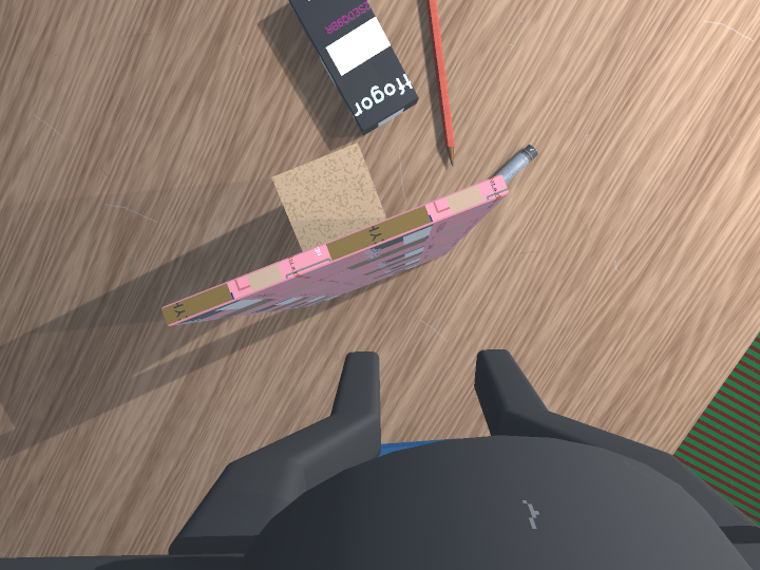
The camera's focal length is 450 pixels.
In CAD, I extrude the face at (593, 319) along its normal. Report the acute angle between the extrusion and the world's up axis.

0 deg.

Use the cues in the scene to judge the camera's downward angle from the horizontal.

80 deg.

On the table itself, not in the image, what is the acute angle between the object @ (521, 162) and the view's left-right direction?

43 deg.

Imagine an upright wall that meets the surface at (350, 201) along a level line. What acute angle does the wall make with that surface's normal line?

0 deg.

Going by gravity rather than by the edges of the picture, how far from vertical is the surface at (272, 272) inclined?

78 deg.

